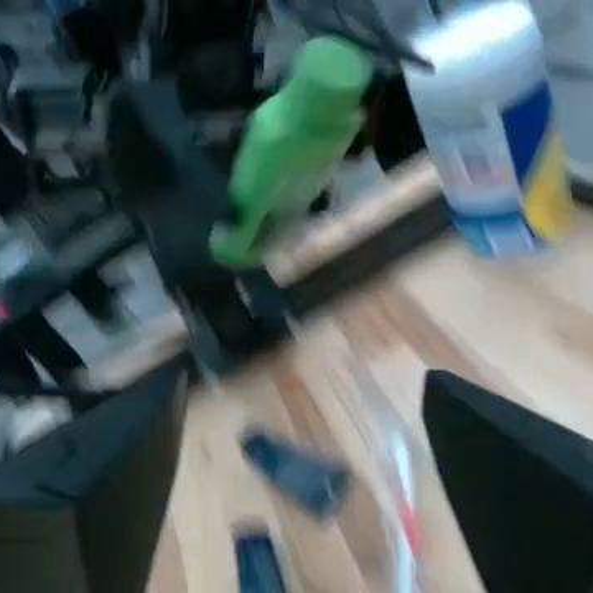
Is the green bottle at <307, 122> beyond where the jaws end up after a 63 mm advance along their pointing direction? Write 1 for yes and 0 for no.
=> 1
Along the gripper frame's vertical axis, how far is the green bottle at <307, 122> from where the gripper points? A rough figure will do.
=> 49 mm up
Lateral offset, tool tip to the green bottle at <307, 122>? A rough figure will do.
=> 6 mm right
